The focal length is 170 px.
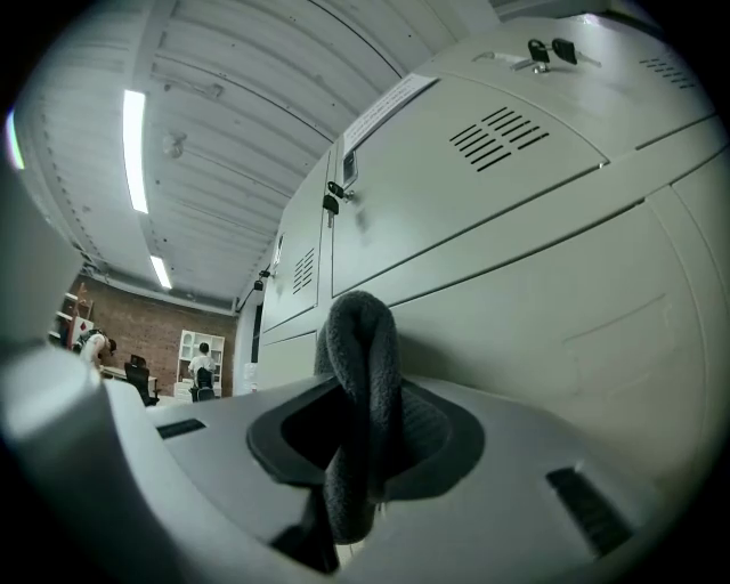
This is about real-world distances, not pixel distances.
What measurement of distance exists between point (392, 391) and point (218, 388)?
15.606 feet

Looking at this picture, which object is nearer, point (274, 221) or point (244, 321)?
point (274, 221)

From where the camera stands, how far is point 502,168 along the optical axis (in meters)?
0.09

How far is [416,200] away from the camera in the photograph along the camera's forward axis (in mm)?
137

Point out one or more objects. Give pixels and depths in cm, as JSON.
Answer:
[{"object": "cloth", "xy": [359, 400], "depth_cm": 8.1}]

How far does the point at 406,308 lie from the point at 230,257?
3.17m

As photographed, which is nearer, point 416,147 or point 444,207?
point 444,207

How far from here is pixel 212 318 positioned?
327.0 centimetres

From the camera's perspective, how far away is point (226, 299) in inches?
141.66

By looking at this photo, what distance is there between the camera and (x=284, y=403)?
0.06m

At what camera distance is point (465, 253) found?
3.89 inches

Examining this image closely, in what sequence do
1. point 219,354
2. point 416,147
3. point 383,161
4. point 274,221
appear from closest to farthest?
point 416,147 < point 383,161 < point 274,221 < point 219,354

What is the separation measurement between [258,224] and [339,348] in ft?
7.75

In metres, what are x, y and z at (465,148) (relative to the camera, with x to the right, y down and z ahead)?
(0.085, -0.118, 0.110)

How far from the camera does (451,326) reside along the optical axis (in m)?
0.10

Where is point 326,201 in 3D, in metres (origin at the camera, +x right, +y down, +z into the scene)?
(-0.045, -0.100, 0.184)

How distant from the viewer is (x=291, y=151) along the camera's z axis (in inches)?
46.14

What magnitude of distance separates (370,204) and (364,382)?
17.6cm
